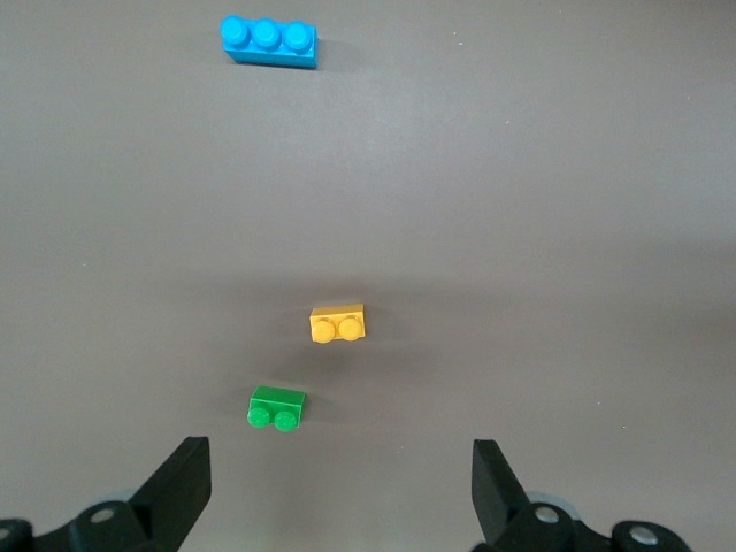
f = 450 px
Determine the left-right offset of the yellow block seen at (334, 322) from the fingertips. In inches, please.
left by 1.3in
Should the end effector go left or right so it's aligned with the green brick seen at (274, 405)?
left
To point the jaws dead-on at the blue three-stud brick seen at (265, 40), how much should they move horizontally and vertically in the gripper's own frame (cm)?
left by 9.7cm, up by 27.8cm
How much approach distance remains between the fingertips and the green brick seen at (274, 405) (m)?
~0.358m
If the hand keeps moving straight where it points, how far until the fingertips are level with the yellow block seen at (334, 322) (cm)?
~34.8cm
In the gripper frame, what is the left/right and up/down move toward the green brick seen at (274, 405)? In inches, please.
left by 4.2in, down by 4.7in
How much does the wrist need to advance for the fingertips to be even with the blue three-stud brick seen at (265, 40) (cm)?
~30.5cm
